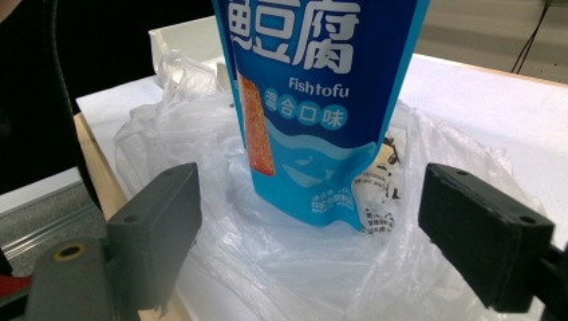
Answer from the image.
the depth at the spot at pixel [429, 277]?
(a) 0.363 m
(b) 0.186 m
(b) 0.186 m
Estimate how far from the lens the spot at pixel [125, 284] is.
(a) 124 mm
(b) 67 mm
(b) 67 mm
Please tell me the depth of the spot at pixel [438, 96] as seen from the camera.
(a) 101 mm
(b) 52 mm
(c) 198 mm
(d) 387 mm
(d) 387 mm
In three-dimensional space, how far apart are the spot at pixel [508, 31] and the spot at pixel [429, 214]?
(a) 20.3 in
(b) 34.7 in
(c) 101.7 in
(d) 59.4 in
(d) 59.4 in
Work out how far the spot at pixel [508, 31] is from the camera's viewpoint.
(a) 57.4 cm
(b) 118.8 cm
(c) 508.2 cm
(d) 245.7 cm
(b) 118.8 cm
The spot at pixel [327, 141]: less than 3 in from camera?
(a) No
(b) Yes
(a) No
